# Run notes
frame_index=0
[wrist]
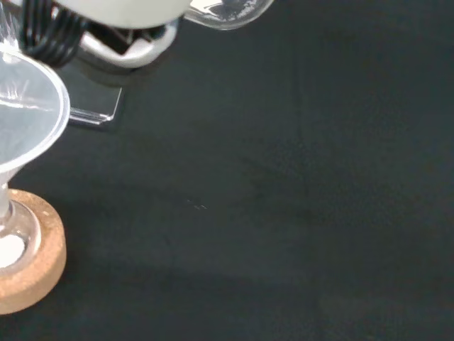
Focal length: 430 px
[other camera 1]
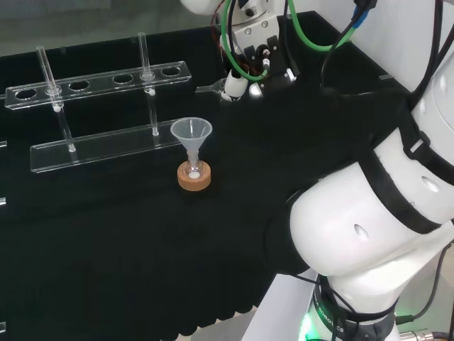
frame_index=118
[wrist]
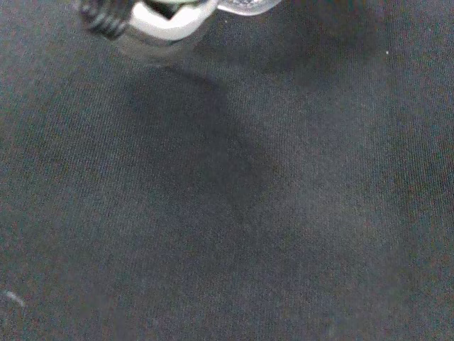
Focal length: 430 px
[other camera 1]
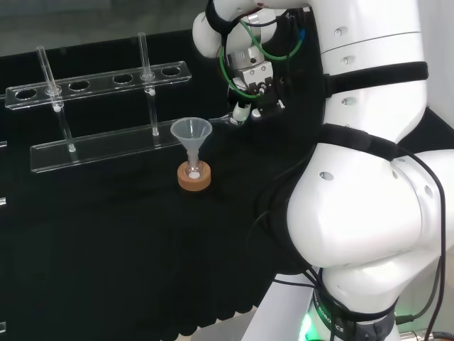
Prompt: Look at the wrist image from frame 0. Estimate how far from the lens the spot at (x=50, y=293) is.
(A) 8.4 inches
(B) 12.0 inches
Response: B

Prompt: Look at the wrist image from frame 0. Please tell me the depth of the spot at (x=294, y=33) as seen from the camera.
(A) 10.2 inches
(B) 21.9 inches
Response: B

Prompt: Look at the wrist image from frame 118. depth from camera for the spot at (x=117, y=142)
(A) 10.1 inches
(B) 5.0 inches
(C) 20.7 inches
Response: B

